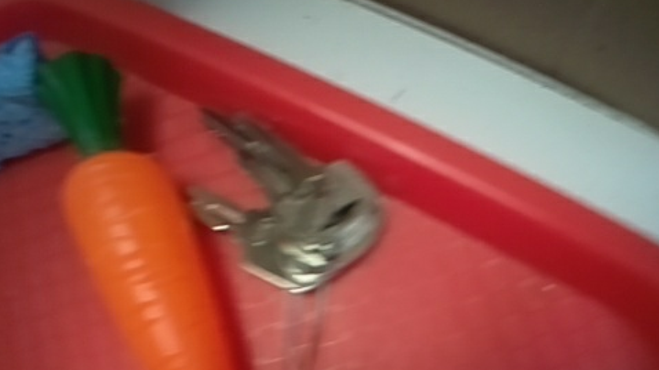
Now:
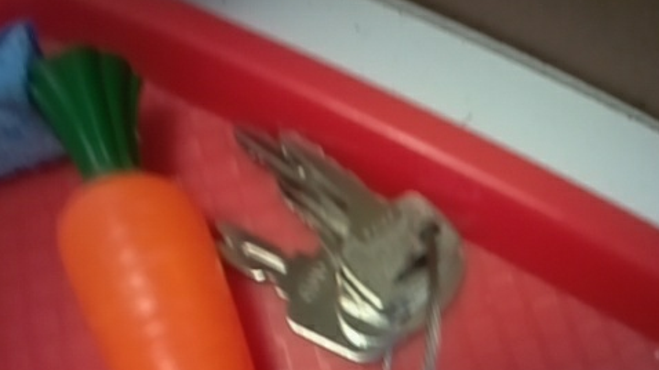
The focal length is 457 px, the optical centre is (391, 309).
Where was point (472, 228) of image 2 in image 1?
[393, 186]
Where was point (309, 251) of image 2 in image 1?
[259, 208]
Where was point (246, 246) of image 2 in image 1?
[210, 205]
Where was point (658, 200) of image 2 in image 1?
[565, 158]
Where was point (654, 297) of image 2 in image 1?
[538, 238]
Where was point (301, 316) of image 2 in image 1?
[253, 258]
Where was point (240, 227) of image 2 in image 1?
[206, 190]
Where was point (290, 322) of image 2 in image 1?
[244, 263]
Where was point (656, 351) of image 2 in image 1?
[550, 285]
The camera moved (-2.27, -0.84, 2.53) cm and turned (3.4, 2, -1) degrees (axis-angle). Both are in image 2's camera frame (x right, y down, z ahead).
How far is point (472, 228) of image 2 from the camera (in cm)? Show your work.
Match in image 1: (393, 186)
Lens distortion: small
Without the rotation = (393, 186) rotated by (-3.4, -2, 1) degrees = (379, 215)
Shift in x = 379 - 472 = -93 px
Pixels from centre = 379 - 391 = -12 px
Depth = (focal length · move right - pixels from centre · move ahead) / shift = (457 · (-2.27) - (-12) · 2.53) / (-93) = (-1037.39 - (-30.36)) / (-93) = -1007.03 / (-93) = 10.8 cm
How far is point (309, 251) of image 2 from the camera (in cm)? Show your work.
Match in image 1: (259, 208)
Lens distortion: small
Without the rotation = (259, 208) rotated by (-3.4, -2, 1) degrees = (245, 233)
Shift in x = 245 - 309 = -64 px
Pixels from centre = 245 - 391 = -146 px
Depth = (focal length · move right - pixels from centre · move ahead) / shift = (457 · (-2.27) - (-146) · 2.53) / (-64) = (-1037.39 - (-369.38)) / (-64) = -668.01 / (-64) = 10.4 cm
